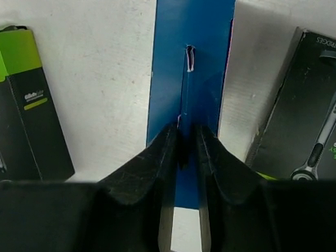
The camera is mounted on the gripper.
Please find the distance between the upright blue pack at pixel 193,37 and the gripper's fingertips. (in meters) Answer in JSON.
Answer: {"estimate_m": 0.041}
